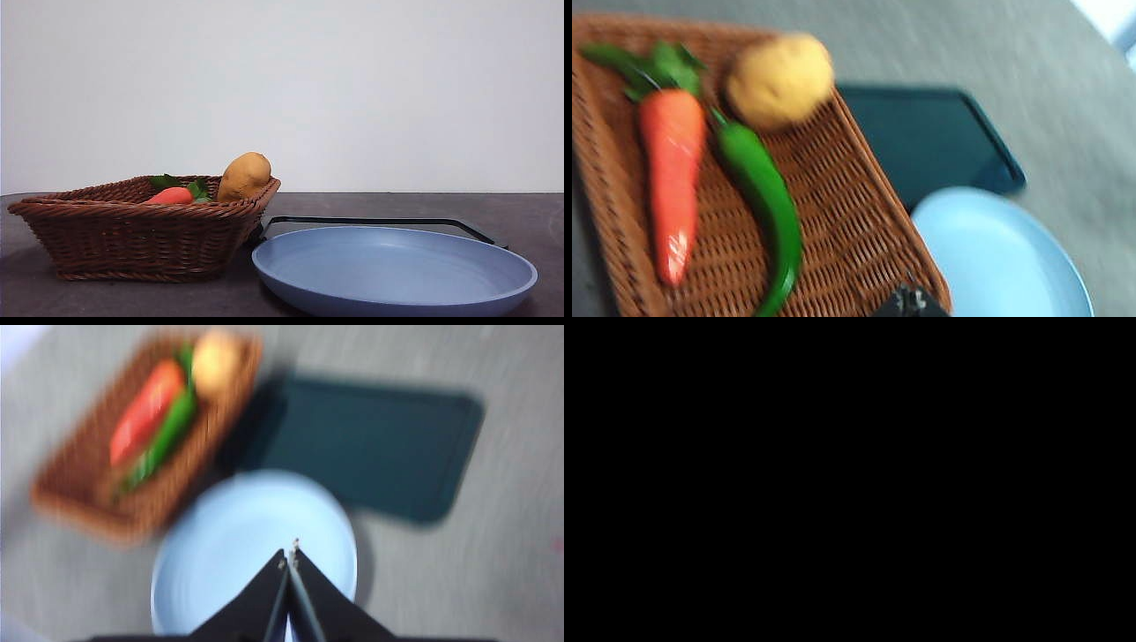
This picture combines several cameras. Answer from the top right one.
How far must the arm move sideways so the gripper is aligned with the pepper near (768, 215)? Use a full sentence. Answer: The side offset from the fingertips to the pepper near (768, 215) works out to 99 mm to the left.
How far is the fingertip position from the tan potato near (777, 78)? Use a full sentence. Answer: The distance separating the tan potato near (777, 78) from the fingertips is 299 mm.
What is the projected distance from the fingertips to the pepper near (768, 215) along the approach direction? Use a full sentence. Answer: Along the gripper's pointing direction, the pepper near (768, 215) lies ahead of the fingertips by 223 mm.
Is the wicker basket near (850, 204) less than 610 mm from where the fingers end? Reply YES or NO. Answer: YES
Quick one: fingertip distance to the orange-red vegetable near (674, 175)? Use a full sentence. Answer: Distance from the claw tips to the orange-red vegetable near (674, 175) is estimated at 264 mm.
